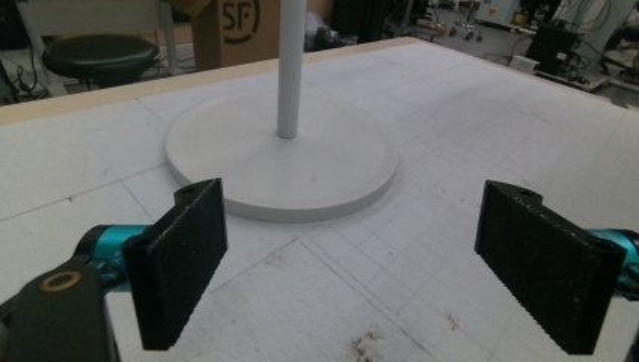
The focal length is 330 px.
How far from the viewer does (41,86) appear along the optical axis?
5.011 ft

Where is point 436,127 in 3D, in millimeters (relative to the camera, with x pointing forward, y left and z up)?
(390, -141, 63)

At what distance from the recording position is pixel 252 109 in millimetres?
341

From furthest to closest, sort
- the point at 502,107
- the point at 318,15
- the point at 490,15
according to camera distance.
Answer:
1. the point at 490,15
2. the point at 318,15
3. the point at 502,107

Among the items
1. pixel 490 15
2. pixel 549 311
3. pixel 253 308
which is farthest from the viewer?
pixel 490 15

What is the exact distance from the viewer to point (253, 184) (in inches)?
9.41

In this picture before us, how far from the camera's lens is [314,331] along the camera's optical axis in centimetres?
16.5

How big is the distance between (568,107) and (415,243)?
48.1 centimetres

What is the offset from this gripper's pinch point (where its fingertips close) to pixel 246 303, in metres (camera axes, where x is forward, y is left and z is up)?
(0.060, 0.049, -0.059)

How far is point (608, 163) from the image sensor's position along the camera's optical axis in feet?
1.216

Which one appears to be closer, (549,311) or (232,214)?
(549,311)

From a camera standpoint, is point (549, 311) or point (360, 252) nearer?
point (549, 311)

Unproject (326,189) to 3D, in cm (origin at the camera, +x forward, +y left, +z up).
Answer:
(24.6, -0.6, -0.7)

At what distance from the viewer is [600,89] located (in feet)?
9.705

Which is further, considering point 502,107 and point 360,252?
point 502,107

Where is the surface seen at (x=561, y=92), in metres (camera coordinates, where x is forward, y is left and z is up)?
(0.592, -0.445, 0.160)

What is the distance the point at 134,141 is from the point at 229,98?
10.9cm

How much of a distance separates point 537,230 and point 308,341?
4.76 inches

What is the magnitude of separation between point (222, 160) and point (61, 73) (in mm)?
976

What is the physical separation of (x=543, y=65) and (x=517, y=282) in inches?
137.42

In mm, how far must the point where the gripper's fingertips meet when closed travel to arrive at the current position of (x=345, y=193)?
133

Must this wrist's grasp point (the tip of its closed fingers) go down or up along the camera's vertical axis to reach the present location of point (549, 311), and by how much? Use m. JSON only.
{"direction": "down", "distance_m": 0.024}

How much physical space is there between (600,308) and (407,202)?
0.198 metres

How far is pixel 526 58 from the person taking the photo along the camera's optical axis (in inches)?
114.03

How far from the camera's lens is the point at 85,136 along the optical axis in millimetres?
282

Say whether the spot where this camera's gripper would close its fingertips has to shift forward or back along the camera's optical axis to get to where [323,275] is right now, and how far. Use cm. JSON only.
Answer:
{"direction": "forward", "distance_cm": 8.2}

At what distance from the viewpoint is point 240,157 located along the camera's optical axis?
266 mm
